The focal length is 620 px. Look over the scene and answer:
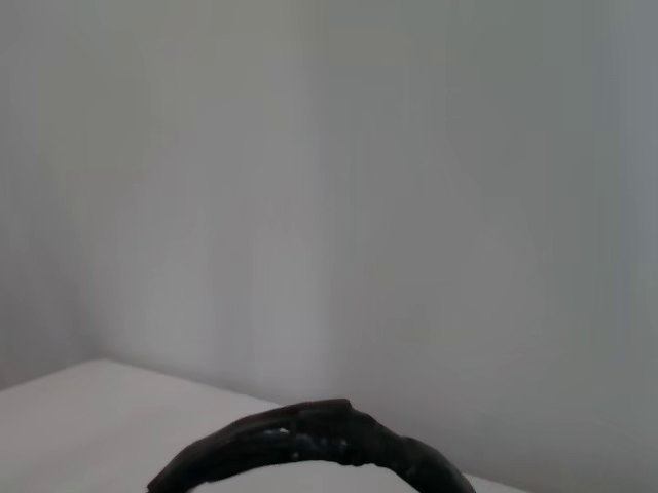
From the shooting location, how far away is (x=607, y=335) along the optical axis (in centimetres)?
40.0

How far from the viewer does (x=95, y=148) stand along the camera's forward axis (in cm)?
72.8

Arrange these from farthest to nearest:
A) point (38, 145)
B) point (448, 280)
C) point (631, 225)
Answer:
point (38, 145) > point (448, 280) > point (631, 225)

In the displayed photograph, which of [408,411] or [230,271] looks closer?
[408,411]

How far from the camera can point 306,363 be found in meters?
0.582

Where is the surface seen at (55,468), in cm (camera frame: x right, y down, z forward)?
(-23.7, 18.7, 53.1)

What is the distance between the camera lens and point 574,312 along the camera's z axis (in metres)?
0.409

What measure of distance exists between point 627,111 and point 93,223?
0.632 metres

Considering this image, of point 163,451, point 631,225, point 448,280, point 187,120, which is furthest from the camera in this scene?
point 187,120

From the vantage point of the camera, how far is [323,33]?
1.577ft

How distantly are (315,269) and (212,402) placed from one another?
0.611 ft

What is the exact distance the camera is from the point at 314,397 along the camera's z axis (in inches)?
23.09

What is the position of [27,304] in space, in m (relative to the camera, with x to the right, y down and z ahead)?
(-0.476, 0.087, 0.969)

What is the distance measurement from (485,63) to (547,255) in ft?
0.431

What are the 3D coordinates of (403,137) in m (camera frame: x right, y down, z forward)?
(0.050, -0.082, 0.457)

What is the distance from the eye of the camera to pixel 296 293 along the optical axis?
570mm

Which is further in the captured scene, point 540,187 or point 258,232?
point 258,232

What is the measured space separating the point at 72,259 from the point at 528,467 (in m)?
0.643

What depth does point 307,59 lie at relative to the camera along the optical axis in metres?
0.496

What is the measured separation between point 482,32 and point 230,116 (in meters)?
0.254

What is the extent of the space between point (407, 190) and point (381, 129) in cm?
5.0

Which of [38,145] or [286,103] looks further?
[38,145]

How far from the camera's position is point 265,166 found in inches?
21.89
